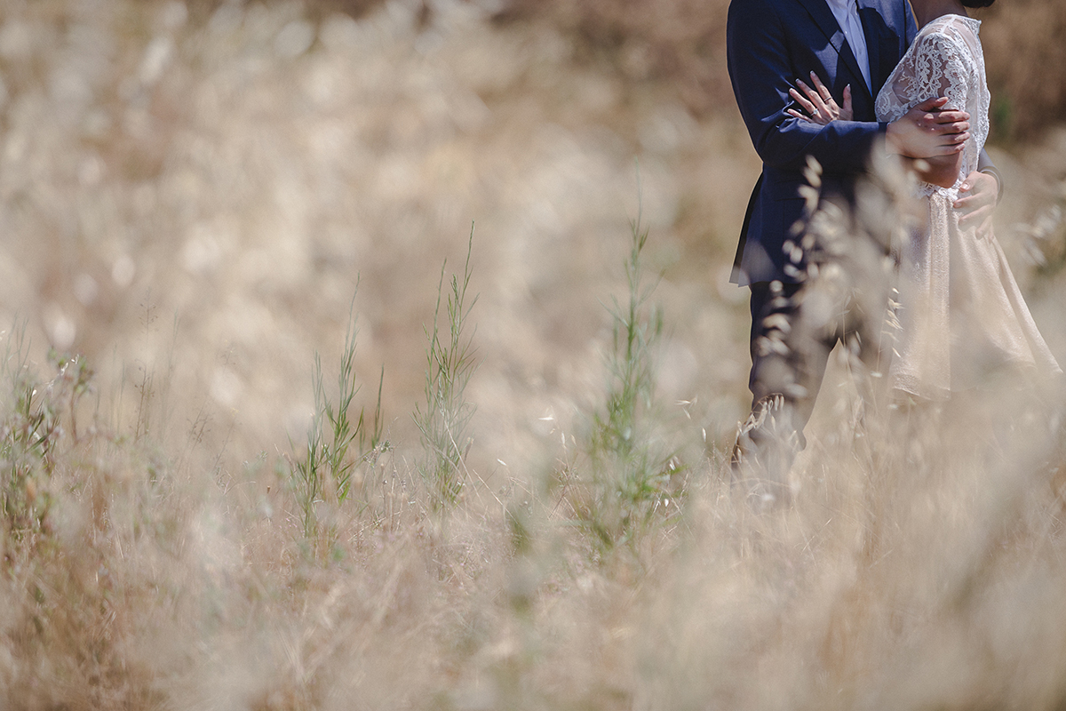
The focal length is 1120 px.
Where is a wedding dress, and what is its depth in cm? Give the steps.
Location: (949, 255)
Edge pixels: (939, 18), (965, 386)
Size in pixels = sqrt((965 - 939)^2 + (386 - 18)^2) = 369 px
Actual size ≈ 97.0 cm
Distance = focal length * actual size / size in pixels = 1120 * 97.0 / 369 = 294.4 cm
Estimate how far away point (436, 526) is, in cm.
282.2
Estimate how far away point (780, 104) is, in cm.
307.7
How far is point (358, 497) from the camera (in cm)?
297.9
